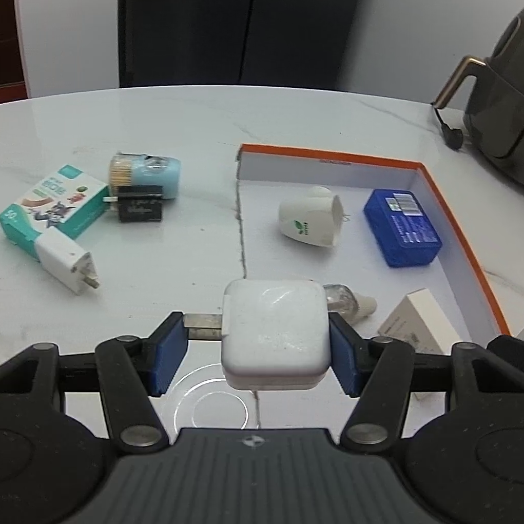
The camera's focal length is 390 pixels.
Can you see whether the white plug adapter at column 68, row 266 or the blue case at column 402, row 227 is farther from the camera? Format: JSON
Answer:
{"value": "blue case"}
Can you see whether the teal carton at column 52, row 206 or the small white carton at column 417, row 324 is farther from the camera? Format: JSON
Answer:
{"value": "teal carton"}
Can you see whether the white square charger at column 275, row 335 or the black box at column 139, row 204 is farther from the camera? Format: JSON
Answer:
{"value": "black box"}
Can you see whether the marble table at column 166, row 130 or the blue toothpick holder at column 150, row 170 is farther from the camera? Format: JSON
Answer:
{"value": "marble table"}
